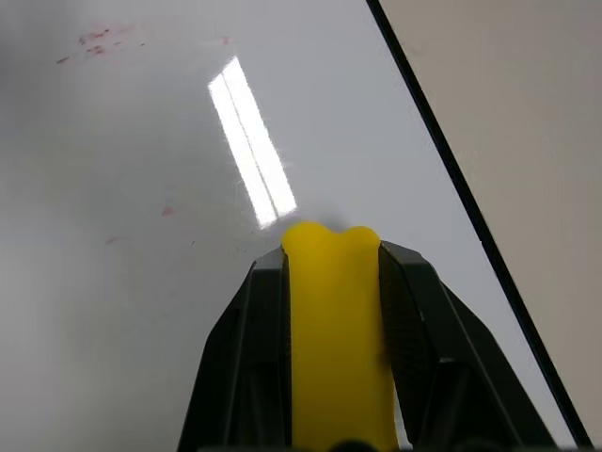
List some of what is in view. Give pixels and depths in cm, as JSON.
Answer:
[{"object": "yellow eraser", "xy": [333, 330], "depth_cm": 8.6}]

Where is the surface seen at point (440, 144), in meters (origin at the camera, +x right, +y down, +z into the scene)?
(0.049, -0.028, 0.127)

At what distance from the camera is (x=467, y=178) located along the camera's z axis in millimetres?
124

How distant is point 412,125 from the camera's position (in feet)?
0.420

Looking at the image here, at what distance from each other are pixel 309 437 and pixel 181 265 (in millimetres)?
61

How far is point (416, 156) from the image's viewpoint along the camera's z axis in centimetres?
12.5

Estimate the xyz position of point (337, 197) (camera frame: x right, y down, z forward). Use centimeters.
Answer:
(1.3, -0.9, 12.2)

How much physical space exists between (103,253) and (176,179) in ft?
0.103

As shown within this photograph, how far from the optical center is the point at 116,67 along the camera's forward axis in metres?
0.129

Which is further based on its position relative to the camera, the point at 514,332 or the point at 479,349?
the point at 514,332

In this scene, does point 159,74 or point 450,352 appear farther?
point 159,74

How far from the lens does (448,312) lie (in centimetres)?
6.8

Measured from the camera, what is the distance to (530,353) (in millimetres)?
111

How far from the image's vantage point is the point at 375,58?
0.435 feet

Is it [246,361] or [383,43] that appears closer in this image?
[246,361]

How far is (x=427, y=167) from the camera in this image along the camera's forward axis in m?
0.125

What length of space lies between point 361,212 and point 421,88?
5.1 centimetres

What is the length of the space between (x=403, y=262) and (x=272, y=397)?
0.038 m
